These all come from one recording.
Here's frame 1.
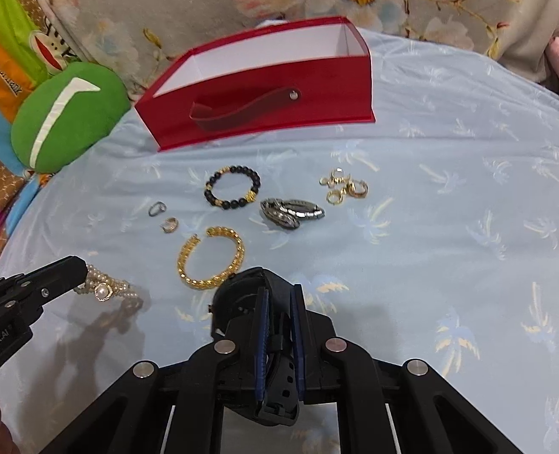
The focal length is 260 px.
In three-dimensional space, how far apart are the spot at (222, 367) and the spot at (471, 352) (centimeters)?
15.8 cm
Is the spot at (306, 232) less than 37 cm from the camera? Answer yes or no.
yes
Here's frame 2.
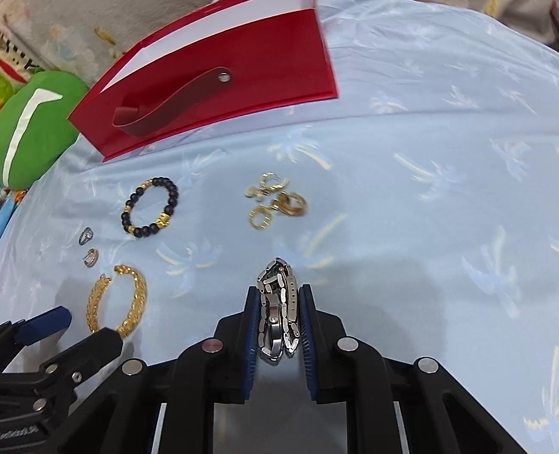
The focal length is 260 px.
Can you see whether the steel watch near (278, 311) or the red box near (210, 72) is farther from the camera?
the red box
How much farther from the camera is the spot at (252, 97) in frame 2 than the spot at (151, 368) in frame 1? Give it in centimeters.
17.8 cm
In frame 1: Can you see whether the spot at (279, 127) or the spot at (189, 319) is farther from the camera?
the spot at (279, 127)
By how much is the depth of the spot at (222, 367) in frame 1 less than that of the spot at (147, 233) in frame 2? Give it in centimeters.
11.9 cm
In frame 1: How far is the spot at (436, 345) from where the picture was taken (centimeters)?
13.4 cm
